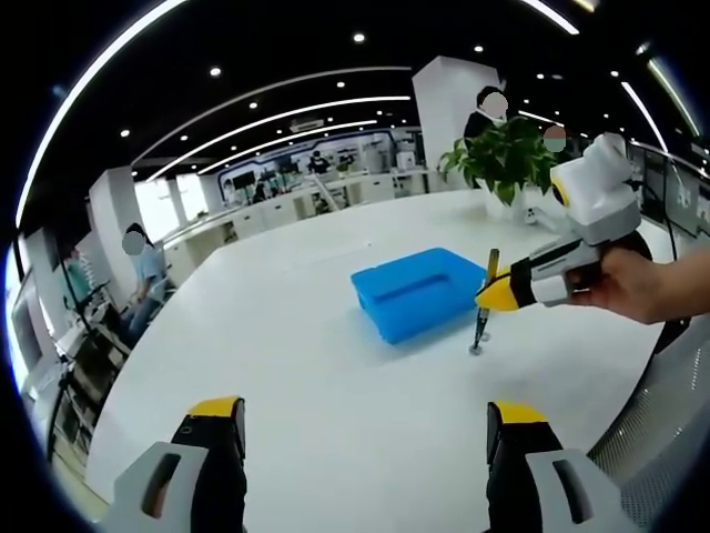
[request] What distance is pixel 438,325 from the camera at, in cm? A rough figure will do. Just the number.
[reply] 30
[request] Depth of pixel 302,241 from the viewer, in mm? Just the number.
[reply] 743
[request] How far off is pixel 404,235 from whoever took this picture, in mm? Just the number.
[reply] 615
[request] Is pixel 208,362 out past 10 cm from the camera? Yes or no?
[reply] yes
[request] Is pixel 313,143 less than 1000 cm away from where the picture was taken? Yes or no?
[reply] yes
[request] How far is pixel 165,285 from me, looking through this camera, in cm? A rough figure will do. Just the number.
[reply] 172
